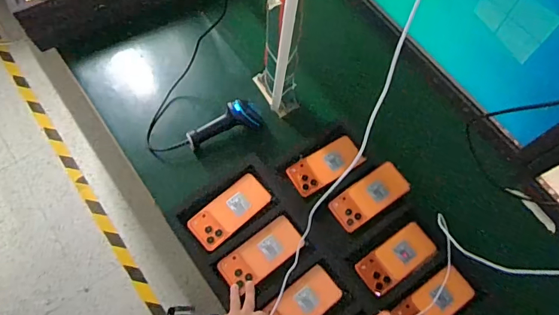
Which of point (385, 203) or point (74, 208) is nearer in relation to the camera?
point (385, 203)

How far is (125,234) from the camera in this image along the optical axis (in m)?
1.567

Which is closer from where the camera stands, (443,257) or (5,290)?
(443,257)

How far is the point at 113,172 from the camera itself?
1.712m

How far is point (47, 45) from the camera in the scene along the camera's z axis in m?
1.020

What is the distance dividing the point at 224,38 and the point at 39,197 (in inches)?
44.04

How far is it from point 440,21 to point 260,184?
498 millimetres

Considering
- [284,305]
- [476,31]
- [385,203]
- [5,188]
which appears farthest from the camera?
[5,188]

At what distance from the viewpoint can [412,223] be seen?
0.855 meters

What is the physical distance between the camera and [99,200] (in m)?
1.624

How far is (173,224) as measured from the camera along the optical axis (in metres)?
0.826

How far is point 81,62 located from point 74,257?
83.3cm

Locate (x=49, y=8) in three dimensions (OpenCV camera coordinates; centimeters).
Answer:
(-52.1, -33.8, 96.0)

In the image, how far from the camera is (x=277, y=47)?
31.66 inches

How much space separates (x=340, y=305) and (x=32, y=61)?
184.3 cm

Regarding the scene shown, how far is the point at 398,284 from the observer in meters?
0.798

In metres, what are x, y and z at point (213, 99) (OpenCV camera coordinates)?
(-0.159, -0.139, 1.014)

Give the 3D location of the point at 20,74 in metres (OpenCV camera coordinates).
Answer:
(-1.183, -0.378, 1.928)

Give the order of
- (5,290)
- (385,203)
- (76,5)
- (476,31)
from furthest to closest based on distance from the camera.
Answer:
(5,290) → (76,5) → (385,203) → (476,31)

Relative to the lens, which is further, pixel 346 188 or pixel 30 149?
pixel 30 149

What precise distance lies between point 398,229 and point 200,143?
1.482 feet

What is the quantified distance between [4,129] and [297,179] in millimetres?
1525

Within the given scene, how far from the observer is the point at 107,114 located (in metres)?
0.985
